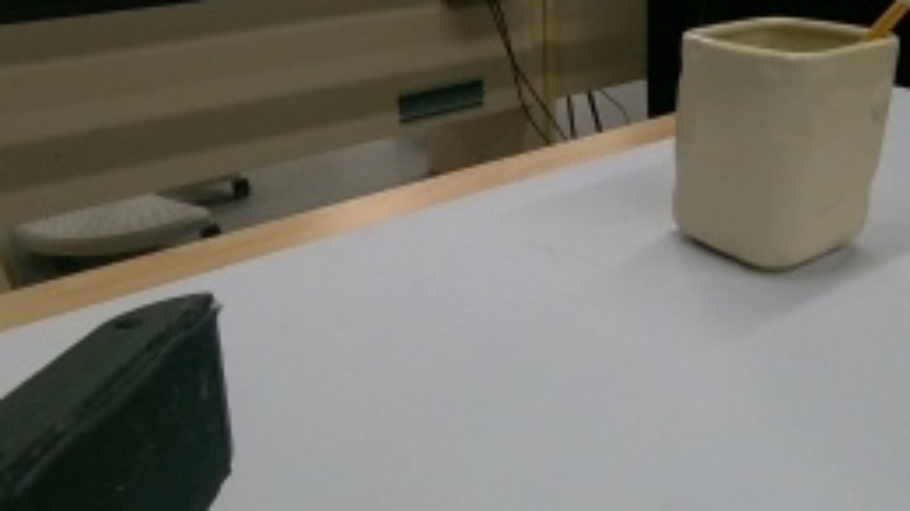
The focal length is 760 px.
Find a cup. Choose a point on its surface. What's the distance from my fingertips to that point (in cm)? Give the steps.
Where the fingertips would meet: at (565, 327), depth ≈ 11.4 cm
Cup: at (785, 78), depth ≈ 32.8 cm
Ahead = object depth - fingertip depth = 32.8 - 11.4 = 21.4 cm
Right of the fingertips ≈ 11.4 cm
Down from the fingertips ≈ -9.3 cm
Distance = sqrt(ahead^2 + right^2 + down^2) = sqrt(21.4^2 + 11.4^2 + (-9.3)^2) = 26.0 cm
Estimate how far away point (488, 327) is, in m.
0.345
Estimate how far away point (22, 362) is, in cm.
33.3
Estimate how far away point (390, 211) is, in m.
0.512
